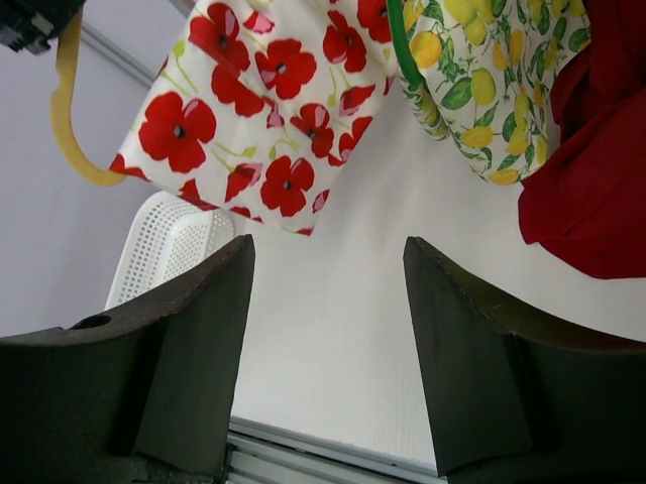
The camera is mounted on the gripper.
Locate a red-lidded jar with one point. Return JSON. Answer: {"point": null}
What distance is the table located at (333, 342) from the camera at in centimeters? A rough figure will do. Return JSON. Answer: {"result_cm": 58}
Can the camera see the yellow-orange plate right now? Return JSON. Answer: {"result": false}
